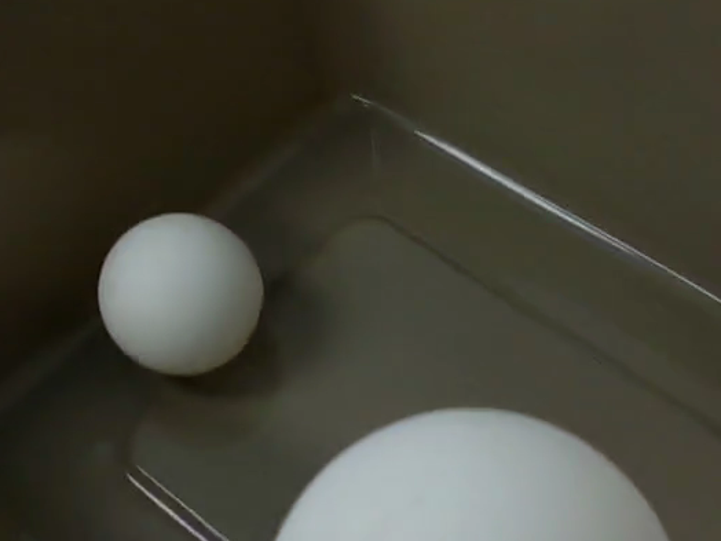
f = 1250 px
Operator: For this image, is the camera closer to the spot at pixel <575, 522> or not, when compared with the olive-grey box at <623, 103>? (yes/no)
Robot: Yes
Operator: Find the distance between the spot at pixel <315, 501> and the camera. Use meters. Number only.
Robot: 0.114
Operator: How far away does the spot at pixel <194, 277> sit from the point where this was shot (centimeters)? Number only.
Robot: 30.2
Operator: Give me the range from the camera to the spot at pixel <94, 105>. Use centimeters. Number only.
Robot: 32.3
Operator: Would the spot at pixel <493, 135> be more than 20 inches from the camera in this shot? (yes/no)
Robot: No
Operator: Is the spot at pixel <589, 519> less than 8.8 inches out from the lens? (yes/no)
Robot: Yes
